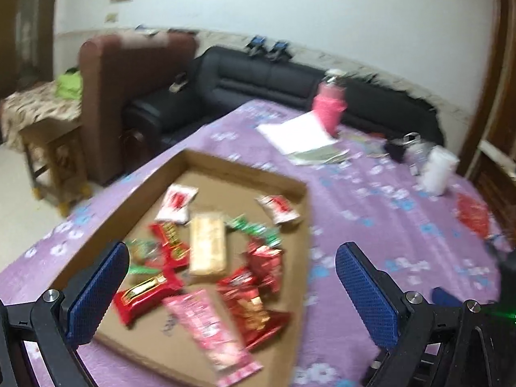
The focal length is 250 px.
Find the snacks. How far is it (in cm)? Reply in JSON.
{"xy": [209, 249], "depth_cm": 25.0}
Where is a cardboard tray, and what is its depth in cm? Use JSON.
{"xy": [300, 235], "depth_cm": 30.3}
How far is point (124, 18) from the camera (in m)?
1.900
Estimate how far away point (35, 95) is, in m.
1.720
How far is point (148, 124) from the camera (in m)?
1.318
